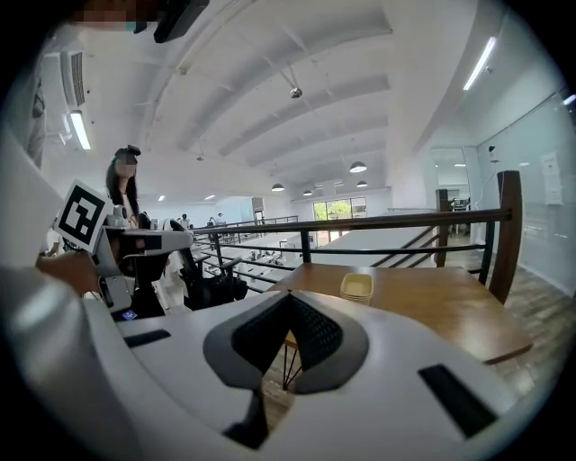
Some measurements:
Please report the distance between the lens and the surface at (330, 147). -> 4.36 meters.
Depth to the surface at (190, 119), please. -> 2.34 meters.
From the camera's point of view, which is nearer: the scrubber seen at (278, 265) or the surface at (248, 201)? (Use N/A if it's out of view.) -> N/A
